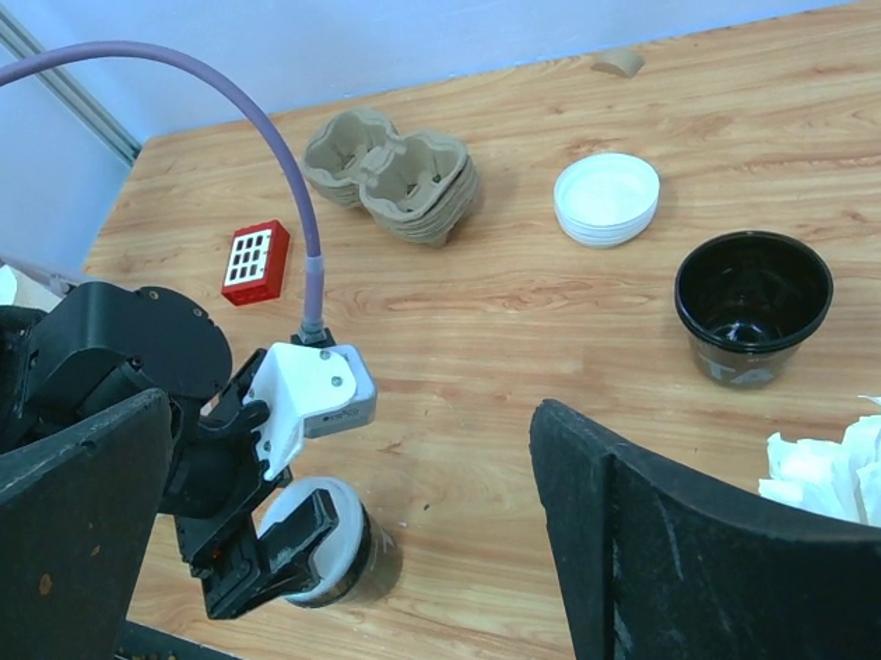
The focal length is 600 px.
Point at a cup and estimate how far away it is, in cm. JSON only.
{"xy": [751, 278], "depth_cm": 43.4}
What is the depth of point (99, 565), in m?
0.110
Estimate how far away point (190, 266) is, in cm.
81.9
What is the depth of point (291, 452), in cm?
31.1
